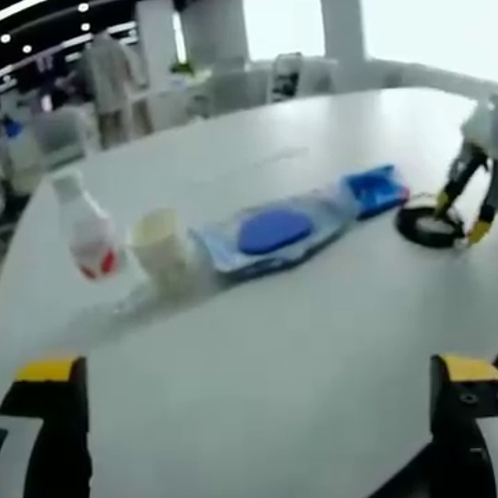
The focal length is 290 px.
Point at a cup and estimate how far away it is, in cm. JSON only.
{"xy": [158, 242], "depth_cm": 28.8}
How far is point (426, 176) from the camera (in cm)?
51.8
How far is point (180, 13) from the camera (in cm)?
473.8
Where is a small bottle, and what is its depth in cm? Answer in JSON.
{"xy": [87, 228], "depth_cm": 25.2}
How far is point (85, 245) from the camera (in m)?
0.25
